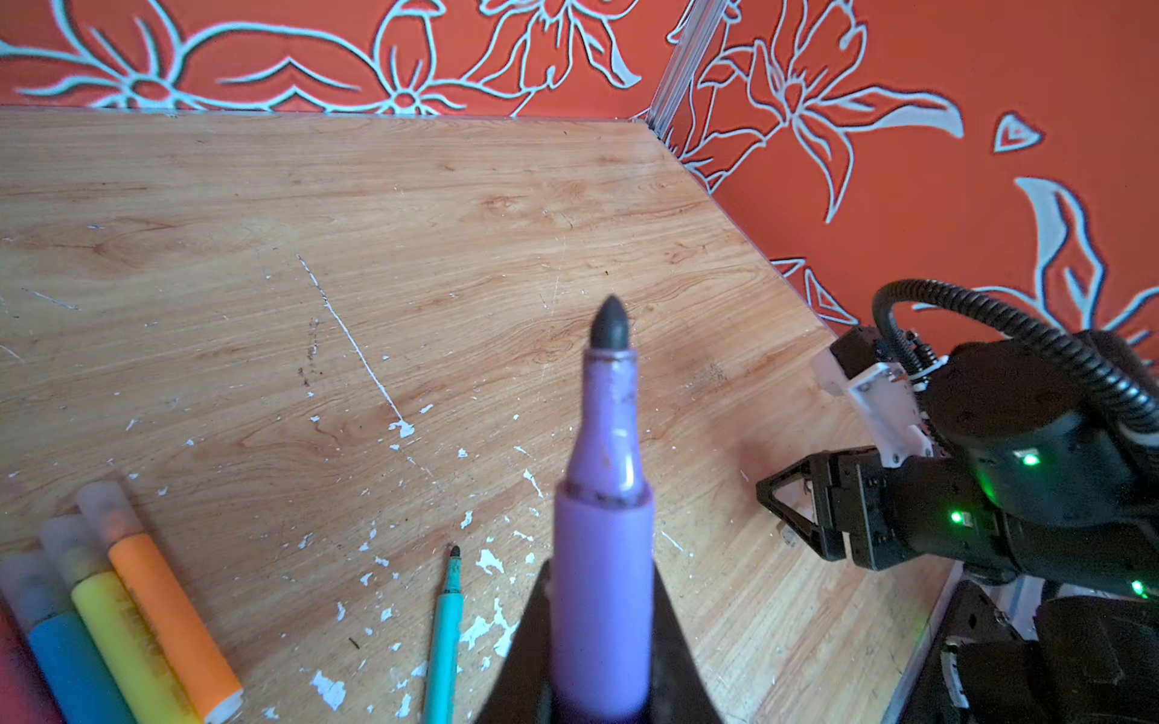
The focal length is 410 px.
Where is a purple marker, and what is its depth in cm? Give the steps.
Location: (605, 506)
Edge pixels: (554, 508), (653, 509)
Size in pixels = √((653 − 554)² + (509 − 508)²) = 99 px
Real size ≈ 1.4 cm
Depth = focal length × real size / size in pixels = 410 × 1.4 / 99 = 5.8 cm
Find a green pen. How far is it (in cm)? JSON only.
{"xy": [448, 607], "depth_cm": 23.9}
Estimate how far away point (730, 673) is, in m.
0.28
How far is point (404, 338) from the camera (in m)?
0.34
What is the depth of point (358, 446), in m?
0.28
